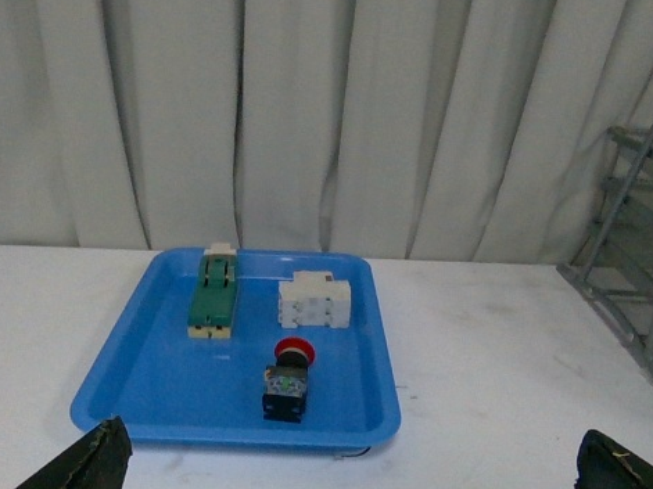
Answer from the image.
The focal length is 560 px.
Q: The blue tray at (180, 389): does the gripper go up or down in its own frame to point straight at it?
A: down
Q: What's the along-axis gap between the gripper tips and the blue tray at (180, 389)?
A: 32.1 cm
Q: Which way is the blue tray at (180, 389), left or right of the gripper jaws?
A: left
